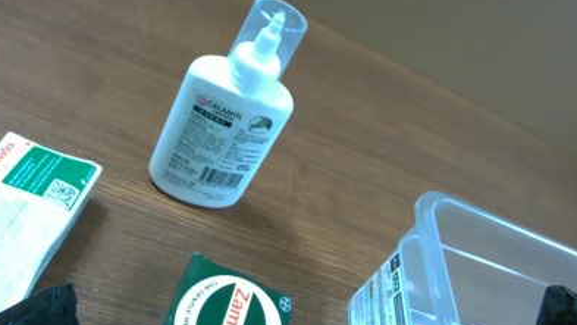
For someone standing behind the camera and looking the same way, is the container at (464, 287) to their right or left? Right
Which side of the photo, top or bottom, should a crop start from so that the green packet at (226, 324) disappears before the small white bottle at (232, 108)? Bottom
